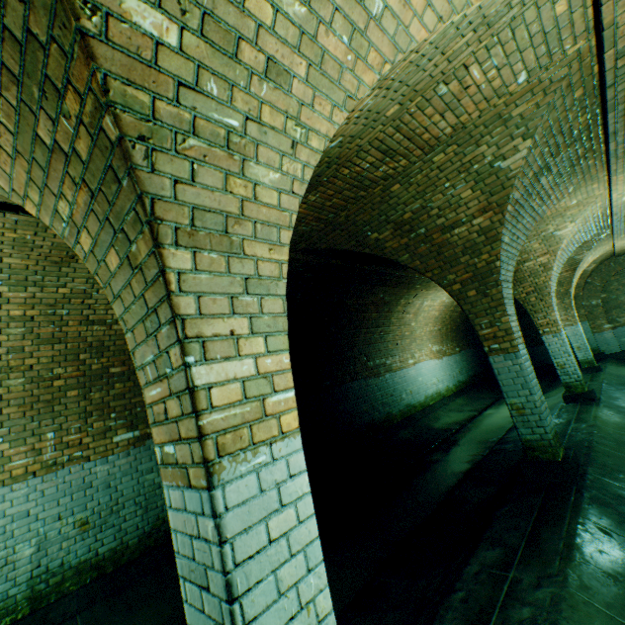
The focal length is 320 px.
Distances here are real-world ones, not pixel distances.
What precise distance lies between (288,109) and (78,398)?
5.34 meters

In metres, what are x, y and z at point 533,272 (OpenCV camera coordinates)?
(5.86, -1.06, 8.37)

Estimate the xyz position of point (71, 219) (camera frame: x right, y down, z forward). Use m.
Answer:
(-1.19, -0.46, 1.58)

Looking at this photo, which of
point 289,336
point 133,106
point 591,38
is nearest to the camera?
point 133,106

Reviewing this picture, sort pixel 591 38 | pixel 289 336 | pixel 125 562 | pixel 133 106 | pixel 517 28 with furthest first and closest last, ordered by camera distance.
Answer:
1. pixel 289 336
2. pixel 125 562
3. pixel 591 38
4. pixel 517 28
5. pixel 133 106

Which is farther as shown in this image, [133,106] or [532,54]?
[532,54]

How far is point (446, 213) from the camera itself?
15.0ft

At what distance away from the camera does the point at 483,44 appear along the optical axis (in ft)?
8.48

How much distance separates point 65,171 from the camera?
1.42 meters

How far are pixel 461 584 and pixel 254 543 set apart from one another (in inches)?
112

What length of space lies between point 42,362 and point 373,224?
5.28 meters

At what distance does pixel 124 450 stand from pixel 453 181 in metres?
6.41

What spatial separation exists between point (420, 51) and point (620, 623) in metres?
4.43

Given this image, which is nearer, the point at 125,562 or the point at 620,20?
the point at 620,20

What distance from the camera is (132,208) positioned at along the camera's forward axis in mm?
1245

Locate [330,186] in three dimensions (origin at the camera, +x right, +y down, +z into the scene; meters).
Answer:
(0.23, -1.58, 3.97)

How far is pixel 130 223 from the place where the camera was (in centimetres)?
129

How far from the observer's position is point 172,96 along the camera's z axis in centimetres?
123

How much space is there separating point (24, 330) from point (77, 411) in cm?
143

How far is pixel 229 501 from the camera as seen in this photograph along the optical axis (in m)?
1.18

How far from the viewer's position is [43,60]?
1.14 metres

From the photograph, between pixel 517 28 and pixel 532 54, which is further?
pixel 532 54

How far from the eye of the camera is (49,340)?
4.55 metres
